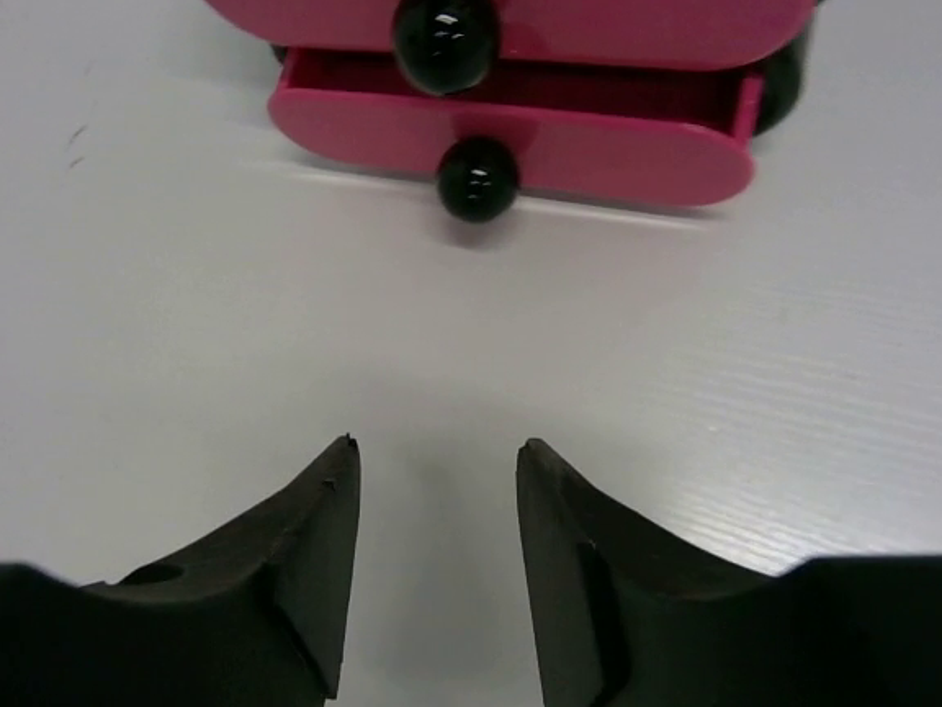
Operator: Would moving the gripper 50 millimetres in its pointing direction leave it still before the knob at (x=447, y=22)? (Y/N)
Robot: Y
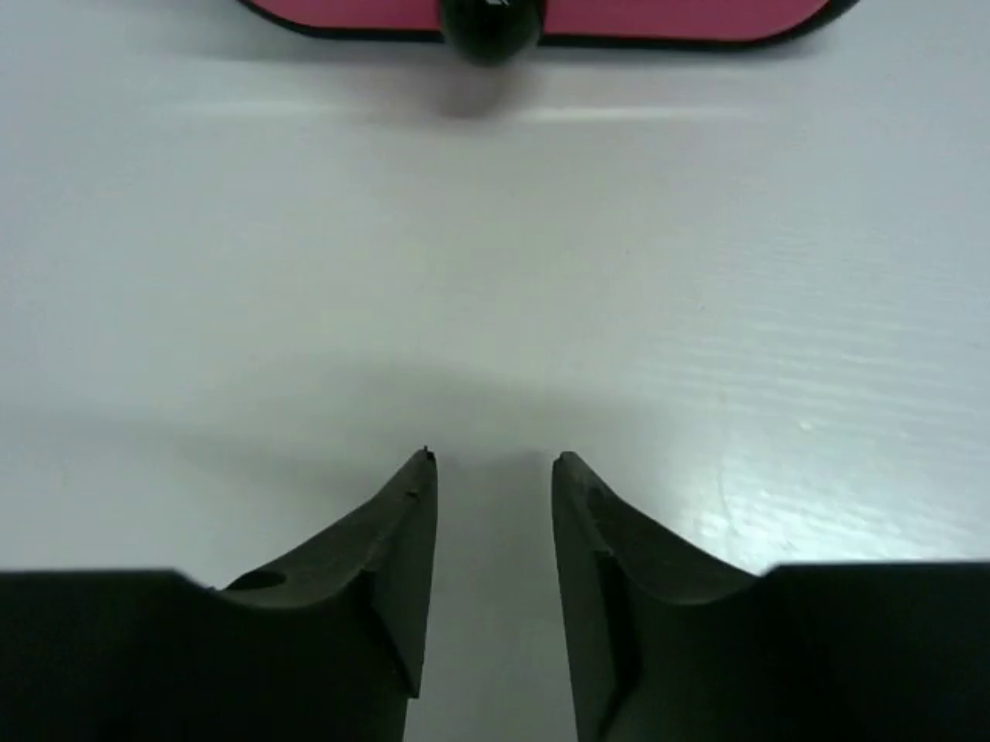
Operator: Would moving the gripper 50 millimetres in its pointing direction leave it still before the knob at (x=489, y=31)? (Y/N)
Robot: Y
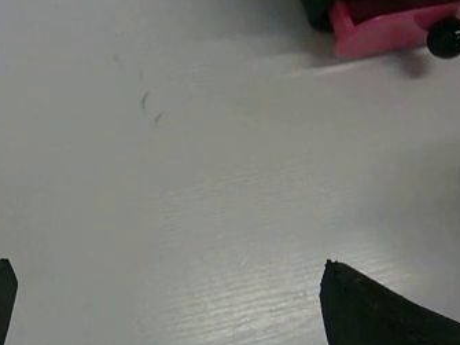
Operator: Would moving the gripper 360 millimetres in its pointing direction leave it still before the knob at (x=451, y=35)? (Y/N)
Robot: N
